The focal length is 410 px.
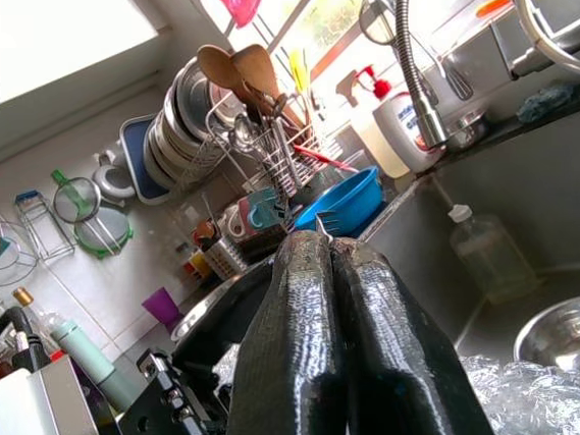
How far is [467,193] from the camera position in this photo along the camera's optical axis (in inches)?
24.68

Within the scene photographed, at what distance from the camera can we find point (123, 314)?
1.055 m

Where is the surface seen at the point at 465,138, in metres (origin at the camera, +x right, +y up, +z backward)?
(0.256, 0.117, -0.580)

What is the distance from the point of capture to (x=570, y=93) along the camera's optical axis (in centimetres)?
46.4

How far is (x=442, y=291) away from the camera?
60.2 cm

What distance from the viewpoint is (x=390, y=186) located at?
0.693 metres

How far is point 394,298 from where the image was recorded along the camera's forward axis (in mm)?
67

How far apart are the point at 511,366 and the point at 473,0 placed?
22.43 inches

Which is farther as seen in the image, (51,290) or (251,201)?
(51,290)

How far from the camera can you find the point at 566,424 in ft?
0.423

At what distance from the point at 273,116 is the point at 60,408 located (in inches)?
26.56

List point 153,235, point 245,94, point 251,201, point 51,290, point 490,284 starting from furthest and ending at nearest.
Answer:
point 153,235
point 51,290
point 251,201
point 245,94
point 490,284

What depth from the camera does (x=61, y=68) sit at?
0.854 metres

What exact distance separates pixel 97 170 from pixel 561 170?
101.8 cm

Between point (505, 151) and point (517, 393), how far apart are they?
1.548 ft

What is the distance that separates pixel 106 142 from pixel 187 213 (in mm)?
294

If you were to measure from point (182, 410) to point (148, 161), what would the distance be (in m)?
0.969

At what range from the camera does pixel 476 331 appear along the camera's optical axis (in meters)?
0.590

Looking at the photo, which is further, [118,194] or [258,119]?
[118,194]

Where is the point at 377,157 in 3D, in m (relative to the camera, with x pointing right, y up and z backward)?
(0.161, 0.111, -0.732)

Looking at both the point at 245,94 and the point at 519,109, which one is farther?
the point at 245,94

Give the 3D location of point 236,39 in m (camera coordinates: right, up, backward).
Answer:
(-0.118, 0.396, -0.888)

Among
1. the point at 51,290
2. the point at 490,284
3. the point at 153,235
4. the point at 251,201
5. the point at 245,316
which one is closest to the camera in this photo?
the point at 245,316
